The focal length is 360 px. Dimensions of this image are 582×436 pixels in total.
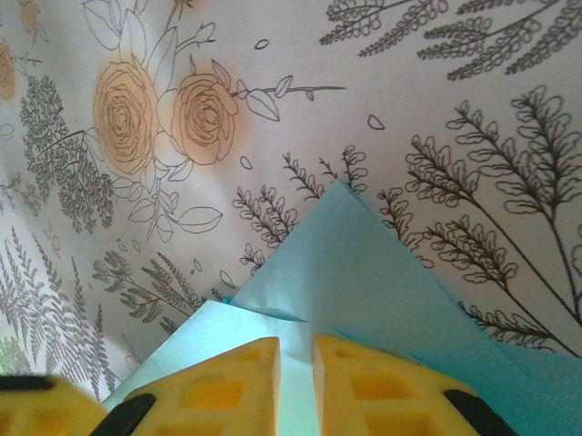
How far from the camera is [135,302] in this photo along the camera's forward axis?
14.3 centimetres

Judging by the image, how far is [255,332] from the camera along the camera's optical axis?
10.5cm

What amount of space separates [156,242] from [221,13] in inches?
3.06

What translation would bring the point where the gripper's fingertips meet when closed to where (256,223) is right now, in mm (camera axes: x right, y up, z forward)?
(-11, 34, 5)

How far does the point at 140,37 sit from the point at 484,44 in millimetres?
100

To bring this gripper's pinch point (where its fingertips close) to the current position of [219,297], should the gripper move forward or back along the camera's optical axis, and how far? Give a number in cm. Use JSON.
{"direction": "forward", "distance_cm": 2.0}

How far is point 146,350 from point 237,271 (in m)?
0.070

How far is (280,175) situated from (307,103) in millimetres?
19

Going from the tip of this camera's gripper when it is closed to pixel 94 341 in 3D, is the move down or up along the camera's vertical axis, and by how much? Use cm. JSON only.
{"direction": "down", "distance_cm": 2.5}

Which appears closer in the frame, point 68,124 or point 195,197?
point 195,197

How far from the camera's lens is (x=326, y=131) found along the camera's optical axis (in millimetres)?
82

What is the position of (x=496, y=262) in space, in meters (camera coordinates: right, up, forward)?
(0.038, -0.008, 0.066)

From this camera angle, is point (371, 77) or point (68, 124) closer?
point (371, 77)

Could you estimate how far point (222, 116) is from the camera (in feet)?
0.324

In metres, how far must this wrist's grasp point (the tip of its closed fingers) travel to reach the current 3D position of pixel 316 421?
0.023

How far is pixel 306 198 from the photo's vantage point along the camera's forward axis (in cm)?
8.8

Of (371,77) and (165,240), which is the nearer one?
(371,77)

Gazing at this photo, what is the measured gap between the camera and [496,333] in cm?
6.9

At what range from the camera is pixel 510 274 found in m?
0.066

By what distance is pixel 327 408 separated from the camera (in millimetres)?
68

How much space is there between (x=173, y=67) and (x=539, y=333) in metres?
0.113

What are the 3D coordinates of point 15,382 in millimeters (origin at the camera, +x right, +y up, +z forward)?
(-84, -50, 106)

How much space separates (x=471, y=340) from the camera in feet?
0.233

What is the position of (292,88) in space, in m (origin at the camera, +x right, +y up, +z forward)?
(0.000, 0.031, 0.085)

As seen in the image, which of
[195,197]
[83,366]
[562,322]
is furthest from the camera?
[83,366]

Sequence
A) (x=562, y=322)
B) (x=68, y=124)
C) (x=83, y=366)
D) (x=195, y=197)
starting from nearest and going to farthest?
1. (x=562, y=322)
2. (x=195, y=197)
3. (x=68, y=124)
4. (x=83, y=366)

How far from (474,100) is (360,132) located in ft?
0.074
